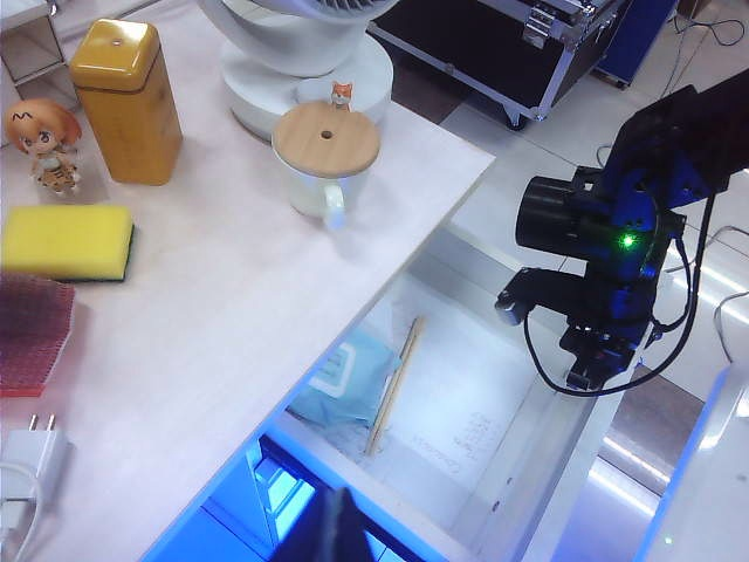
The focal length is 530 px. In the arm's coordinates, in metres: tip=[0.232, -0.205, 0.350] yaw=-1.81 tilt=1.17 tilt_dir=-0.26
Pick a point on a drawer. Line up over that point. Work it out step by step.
Drawer: pixel (562, 470)
Going straight down, the gripper lands: below the picture
Error right in the picture ≈ 0.194 m
Error up in the picture ≈ 0.139 m
Picture right, in the arm's axes = (cos(yaw), sin(yaw)) = (cos(-1.81), sin(-1.81)) = (-0.237, -0.972)
Picture up, in the arm's axes = (-sin(yaw), cos(yaw)) = (0.972, -0.237)
Move = error right × picture right + error up × picture up = 0.194 × (-0.237, -0.972) + 0.139 × (0.972, -0.237) = (0.089, -0.222) m
Target = tip + move = (0.232, -0.205) + (0.089, -0.222) = (0.321, -0.427) m
Distance to move = √(0.089² + (-0.222)²) = 0.239 m
Lined up before the move (within 0.02 m)? 0.239 ≥ 0.02, so no
